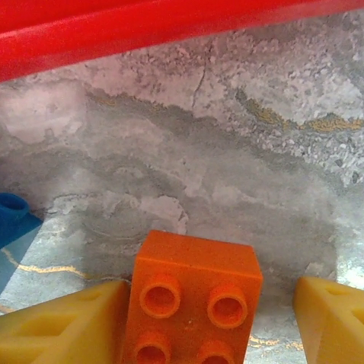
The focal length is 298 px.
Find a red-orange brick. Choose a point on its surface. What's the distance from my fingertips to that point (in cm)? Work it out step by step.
Where the fingertips would meet: pixel (214, 294), depth ≈ 9.3 cm
Red-orange brick: pixel (195, 292), depth ≈ 7.2 cm
Ahead = object depth - fingertip depth = 7.2 - 9.3 = -2.1 cm
Right of the fingertips ≈ -0.5 cm
Down from the fingertips ≈ -0.9 cm
Total distance = √(ahead² + right² + down²) = √((-2.1)² + (-0.5)² + (-0.9)²) = 2.3 cm
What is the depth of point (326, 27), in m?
0.079
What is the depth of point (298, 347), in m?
0.098
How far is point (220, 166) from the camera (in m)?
0.086
